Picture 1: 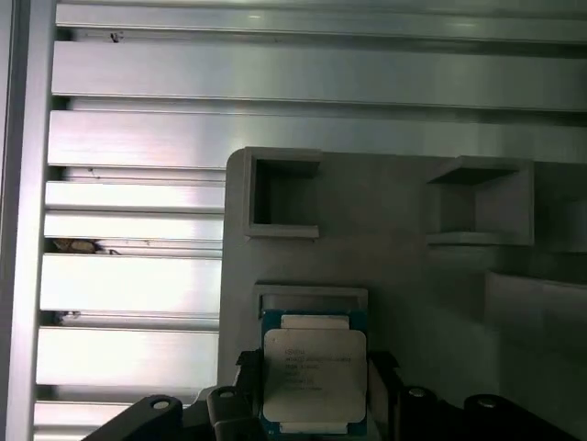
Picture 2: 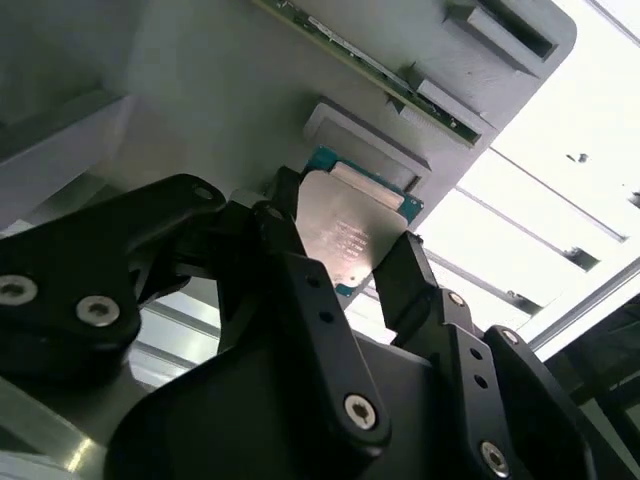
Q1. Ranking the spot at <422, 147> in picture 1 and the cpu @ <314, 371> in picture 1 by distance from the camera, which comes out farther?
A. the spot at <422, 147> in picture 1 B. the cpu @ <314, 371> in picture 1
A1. A

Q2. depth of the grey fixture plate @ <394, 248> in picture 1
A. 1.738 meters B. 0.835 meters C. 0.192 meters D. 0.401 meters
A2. C

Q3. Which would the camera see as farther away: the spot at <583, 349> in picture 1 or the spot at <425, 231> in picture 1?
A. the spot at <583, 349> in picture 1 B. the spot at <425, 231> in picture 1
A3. B

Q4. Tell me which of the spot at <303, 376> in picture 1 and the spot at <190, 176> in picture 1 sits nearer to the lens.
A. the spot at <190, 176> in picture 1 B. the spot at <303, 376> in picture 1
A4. B

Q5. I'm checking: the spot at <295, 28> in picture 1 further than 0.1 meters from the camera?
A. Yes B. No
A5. A

